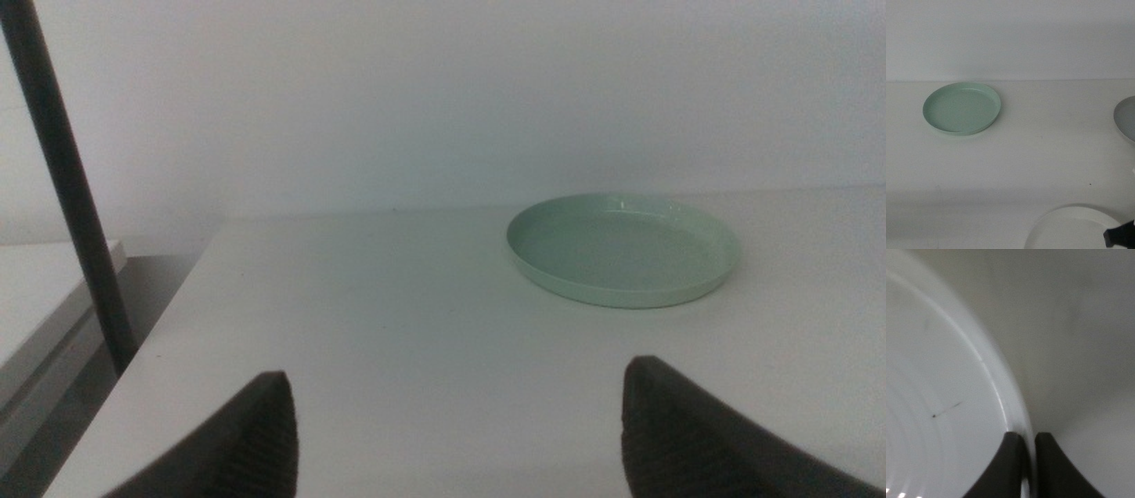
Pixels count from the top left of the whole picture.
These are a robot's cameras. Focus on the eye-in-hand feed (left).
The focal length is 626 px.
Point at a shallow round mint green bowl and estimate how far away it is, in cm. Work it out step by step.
Pixel: (624, 249)
Opposite edges: (505, 245), (741, 258)
Apparent size = √((741 - 505)² + (258 - 245)²) = 236 px
Physical size ≈ 18.7 cm
Distance from the camera = focal length × physical size / apparent size = 626 × 18.7 / 236 = 49.6 cm
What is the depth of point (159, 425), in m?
0.380
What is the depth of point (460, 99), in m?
0.610
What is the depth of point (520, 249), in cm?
55.3
